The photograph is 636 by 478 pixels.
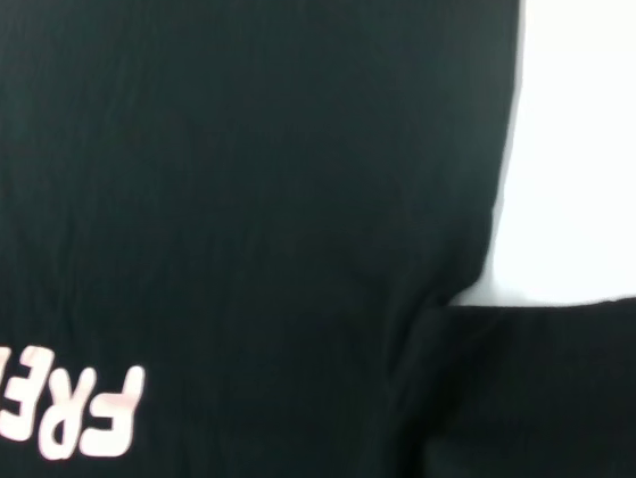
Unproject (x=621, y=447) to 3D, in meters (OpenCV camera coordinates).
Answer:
(0.101, 0.070, 0.229)

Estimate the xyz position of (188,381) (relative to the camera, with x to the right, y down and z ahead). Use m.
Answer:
(-0.064, 0.070, 0.339)

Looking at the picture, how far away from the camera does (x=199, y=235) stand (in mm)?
376

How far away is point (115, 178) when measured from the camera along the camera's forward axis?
43.3 centimetres

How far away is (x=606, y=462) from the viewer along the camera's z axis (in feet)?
0.754

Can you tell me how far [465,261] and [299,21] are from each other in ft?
0.620

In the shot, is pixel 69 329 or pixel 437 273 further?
pixel 69 329

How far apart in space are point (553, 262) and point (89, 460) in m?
0.246

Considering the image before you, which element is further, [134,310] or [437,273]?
[134,310]

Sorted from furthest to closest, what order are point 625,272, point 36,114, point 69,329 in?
point 36,114 → point 69,329 → point 625,272

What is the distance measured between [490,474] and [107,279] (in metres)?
0.245

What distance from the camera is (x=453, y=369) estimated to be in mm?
271

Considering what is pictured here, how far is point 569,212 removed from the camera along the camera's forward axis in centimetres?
27.2

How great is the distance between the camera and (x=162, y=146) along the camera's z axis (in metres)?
0.422

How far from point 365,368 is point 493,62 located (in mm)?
150

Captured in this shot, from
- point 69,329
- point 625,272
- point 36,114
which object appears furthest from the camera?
point 36,114

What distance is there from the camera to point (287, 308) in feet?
1.068

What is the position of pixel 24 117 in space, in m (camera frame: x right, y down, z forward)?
(-0.215, -0.089, 0.514)

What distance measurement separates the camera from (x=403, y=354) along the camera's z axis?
0.284 m

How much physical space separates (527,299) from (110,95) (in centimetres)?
32.3

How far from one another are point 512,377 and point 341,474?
7.9 centimetres

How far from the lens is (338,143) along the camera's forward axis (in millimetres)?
349

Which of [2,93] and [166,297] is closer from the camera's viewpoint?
[166,297]
